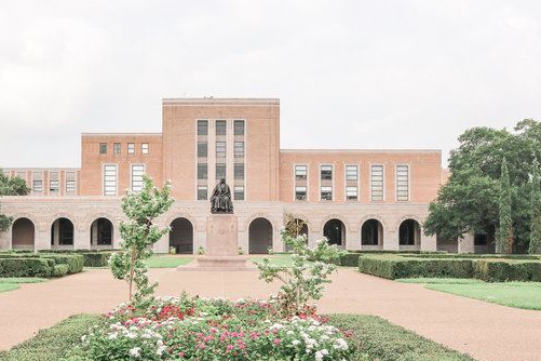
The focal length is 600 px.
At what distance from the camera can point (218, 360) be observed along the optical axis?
6.23 m

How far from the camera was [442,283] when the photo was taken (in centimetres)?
2080

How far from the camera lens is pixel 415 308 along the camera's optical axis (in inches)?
550

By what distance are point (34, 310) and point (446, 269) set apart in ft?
52.1

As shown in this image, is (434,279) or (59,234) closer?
(434,279)

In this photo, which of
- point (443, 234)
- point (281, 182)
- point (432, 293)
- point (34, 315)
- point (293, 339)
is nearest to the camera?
point (293, 339)

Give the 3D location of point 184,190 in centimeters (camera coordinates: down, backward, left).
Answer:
(102, -5894, 853)

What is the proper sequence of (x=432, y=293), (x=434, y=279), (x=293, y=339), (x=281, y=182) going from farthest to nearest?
(x=281, y=182) → (x=434, y=279) → (x=432, y=293) → (x=293, y=339)

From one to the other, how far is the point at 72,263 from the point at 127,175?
36146 millimetres

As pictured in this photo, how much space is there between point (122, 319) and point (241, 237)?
48.2 meters

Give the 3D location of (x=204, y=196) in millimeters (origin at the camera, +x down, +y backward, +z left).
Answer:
(1573, -59725, 6586)

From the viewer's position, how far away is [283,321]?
7963 millimetres

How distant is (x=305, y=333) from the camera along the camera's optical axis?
269 inches

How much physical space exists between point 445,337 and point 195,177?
167 feet

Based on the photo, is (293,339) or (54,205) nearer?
(293,339)

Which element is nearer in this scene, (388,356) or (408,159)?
(388,356)

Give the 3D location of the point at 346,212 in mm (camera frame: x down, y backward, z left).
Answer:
(3080, -58410, -7196)

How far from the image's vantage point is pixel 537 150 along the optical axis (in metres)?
51.2

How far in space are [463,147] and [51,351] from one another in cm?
5218

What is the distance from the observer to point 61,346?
24.5ft

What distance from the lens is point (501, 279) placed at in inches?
851

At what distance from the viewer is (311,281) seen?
9513 mm

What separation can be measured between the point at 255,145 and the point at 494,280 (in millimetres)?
40336
